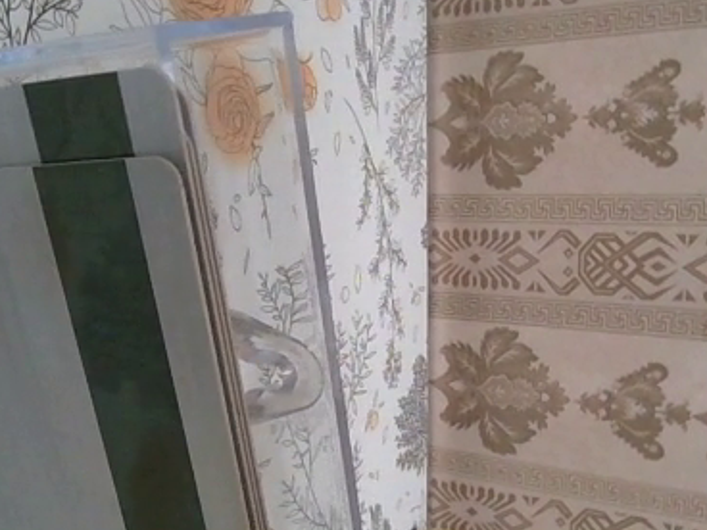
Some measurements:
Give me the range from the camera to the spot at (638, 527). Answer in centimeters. 37.2 cm
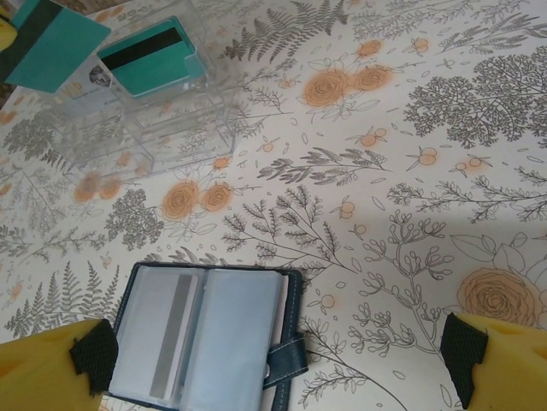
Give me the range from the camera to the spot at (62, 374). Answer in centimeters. 7.1 cm
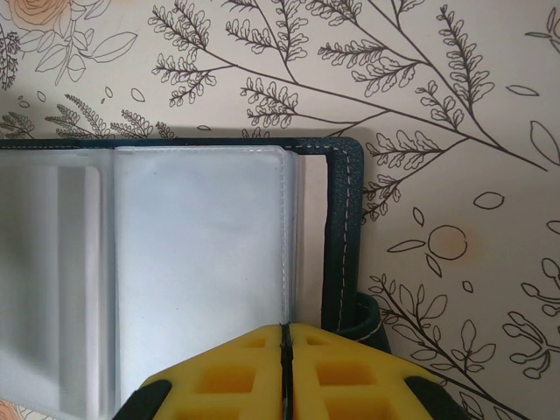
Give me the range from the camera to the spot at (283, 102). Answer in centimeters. 9.9 cm
